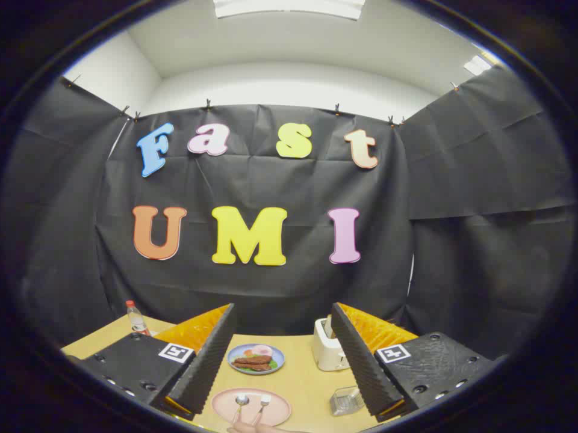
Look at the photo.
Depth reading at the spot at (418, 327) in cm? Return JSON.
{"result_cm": 68.3}
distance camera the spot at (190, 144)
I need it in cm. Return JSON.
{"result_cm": 88.9}
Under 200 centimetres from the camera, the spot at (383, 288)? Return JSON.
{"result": true}
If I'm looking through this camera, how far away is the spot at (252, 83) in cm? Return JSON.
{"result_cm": 104.2}
